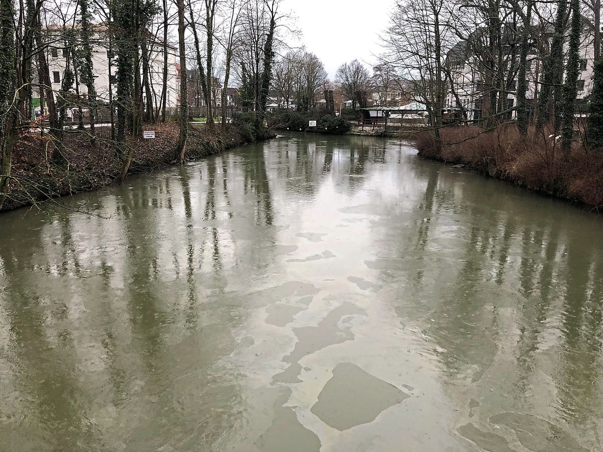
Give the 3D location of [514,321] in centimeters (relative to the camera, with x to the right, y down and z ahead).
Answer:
(299, 135, 642)

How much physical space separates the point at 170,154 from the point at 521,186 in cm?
1464

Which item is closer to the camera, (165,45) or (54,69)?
(165,45)

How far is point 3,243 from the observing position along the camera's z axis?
31.5ft

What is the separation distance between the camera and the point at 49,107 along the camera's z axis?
15.2m

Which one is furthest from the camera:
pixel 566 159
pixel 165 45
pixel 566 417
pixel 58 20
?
pixel 58 20

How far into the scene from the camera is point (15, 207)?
12.2m

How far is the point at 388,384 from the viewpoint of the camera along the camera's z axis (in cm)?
508

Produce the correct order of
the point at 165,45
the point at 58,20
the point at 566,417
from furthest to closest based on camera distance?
the point at 58,20 > the point at 165,45 > the point at 566,417

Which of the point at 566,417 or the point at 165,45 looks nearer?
the point at 566,417

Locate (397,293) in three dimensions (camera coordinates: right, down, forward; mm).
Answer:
(1537, 1085, 7336)

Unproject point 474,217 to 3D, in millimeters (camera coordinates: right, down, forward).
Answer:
(4608, -235, 12195)

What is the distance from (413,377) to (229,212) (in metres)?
8.05

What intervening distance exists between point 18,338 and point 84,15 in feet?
46.0

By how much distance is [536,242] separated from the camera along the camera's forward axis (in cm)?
1010

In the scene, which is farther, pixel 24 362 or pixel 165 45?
pixel 165 45

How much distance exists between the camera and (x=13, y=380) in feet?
16.6

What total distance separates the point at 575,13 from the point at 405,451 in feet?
45.8

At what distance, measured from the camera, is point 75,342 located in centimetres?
584

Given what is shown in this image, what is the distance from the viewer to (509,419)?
14.8 feet

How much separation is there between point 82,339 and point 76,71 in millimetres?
13062

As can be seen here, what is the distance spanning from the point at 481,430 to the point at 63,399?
4.22m

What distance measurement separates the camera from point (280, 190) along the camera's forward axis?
1580 centimetres
